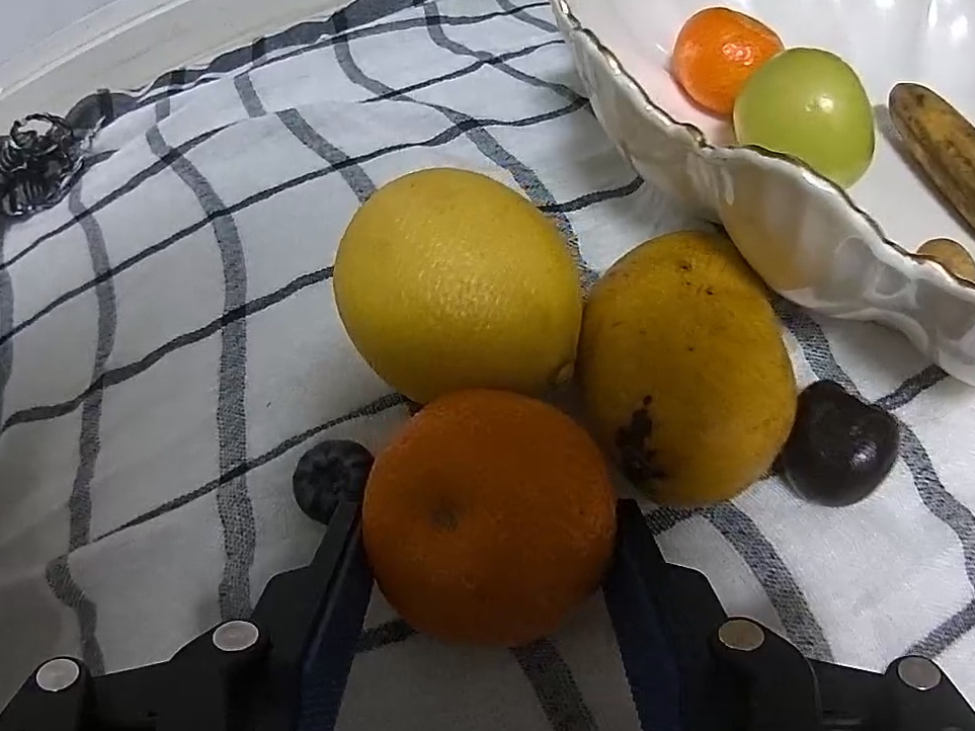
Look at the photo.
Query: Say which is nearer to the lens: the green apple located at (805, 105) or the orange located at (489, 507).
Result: The orange.
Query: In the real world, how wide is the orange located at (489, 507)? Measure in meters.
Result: 0.044 m.
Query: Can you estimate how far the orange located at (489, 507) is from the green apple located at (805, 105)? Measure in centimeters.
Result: 14.7 cm.
